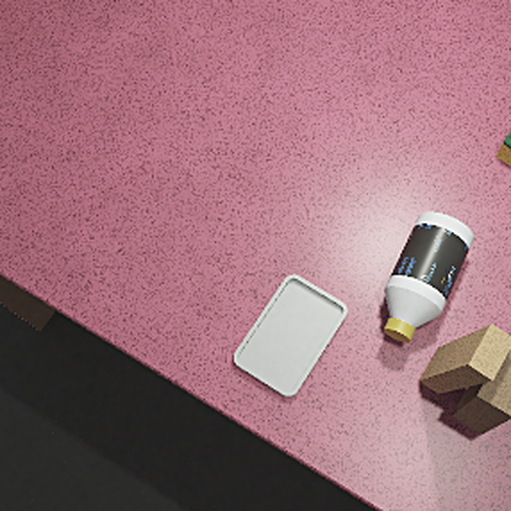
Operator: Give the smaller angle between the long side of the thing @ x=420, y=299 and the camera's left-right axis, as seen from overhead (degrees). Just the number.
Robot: 63
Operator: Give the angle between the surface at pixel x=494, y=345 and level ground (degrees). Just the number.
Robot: 9
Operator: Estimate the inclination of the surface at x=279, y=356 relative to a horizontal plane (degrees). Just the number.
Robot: 0
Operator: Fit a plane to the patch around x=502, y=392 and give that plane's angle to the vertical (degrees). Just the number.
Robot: 90
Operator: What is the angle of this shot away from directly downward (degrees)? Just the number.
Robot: 21
